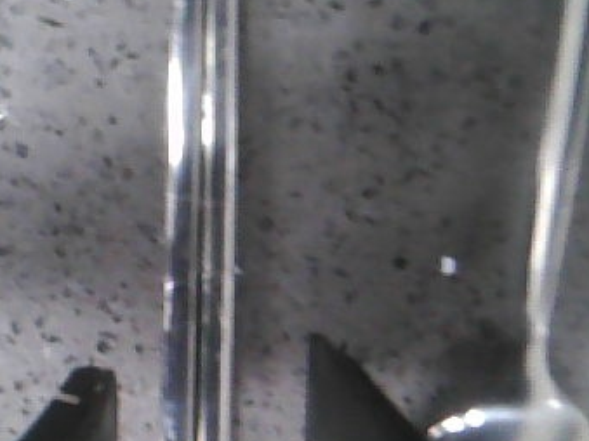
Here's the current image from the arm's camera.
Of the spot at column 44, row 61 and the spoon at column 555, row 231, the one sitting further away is the spoon at column 555, row 231.
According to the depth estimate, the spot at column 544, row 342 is 16.8 cm from the camera.
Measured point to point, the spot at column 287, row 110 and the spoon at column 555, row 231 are 5.5 cm apart.
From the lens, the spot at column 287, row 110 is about 14.4 cm away.
